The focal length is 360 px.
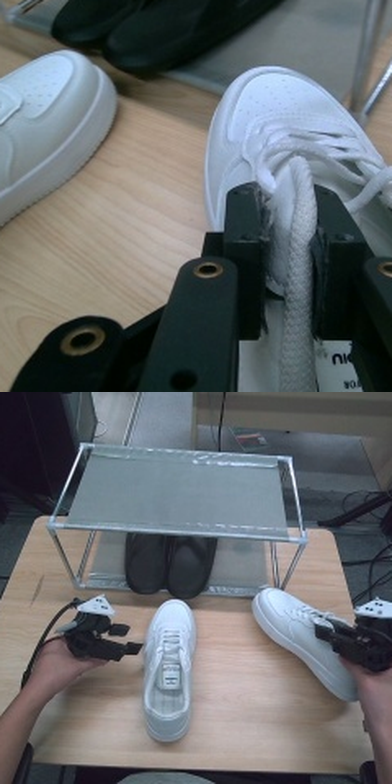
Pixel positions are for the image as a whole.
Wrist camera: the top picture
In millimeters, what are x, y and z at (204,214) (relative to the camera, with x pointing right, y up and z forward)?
(8, -14, 269)

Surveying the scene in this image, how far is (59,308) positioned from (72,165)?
11.7 centimetres

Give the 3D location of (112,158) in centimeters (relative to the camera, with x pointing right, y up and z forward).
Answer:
(-7.0, 3.2, 32.4)

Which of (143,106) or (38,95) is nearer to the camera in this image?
(38,95)

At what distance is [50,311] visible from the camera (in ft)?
0.85

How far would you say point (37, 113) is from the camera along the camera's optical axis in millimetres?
289

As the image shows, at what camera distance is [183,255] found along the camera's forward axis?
0.838 feet

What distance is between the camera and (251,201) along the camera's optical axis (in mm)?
101

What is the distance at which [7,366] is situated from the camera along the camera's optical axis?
24.5 cm

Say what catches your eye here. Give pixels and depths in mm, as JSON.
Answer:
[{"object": "black shoes", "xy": [148, 20], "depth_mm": 364}]

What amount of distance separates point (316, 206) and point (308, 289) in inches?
0.86

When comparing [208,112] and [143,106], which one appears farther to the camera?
[143,106]

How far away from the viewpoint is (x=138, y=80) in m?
0.38

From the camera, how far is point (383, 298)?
6.0 cm

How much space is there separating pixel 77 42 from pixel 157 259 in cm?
25.6

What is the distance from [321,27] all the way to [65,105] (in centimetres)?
25.5

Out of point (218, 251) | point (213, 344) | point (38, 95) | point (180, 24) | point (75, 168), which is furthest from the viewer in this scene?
point (180, 24)

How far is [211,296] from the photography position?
6.5 cm
